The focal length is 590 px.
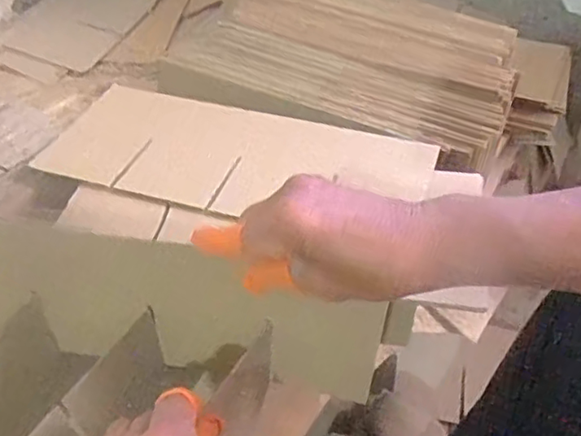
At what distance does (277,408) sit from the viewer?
1.580ft

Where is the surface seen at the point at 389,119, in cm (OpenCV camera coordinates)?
(8.9, -8.8, 53.3)

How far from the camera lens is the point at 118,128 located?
537 mm

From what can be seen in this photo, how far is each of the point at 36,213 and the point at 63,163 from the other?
49 mm

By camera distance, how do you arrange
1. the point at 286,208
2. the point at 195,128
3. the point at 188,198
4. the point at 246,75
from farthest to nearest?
the point at 246,75, the point at 195,128, the point at 188,198, the point at 286,208

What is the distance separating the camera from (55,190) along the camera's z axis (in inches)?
19.23

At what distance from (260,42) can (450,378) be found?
512 millimetres

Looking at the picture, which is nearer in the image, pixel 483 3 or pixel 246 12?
pixel 246 12

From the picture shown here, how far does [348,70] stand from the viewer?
0.589m

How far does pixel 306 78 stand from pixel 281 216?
0.316m

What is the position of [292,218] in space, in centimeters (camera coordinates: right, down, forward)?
(0.1, 0.0, 29.7)

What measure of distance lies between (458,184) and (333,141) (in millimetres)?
111

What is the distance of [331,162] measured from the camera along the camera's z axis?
493 mm

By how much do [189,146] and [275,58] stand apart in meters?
0.155

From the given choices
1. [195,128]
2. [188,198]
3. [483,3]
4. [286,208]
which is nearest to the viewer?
[286,208]

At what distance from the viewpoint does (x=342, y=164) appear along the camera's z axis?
49.1 centimetres

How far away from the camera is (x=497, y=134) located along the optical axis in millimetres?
516

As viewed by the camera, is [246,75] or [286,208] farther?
[246,75]

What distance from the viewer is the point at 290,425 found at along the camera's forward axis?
18.92 inches

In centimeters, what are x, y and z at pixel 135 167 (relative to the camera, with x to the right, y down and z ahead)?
(-13.0, -4.3, 50.0)

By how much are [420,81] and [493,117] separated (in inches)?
3.16

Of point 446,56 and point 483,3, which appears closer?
point 446,56

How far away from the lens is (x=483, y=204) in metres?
0.311
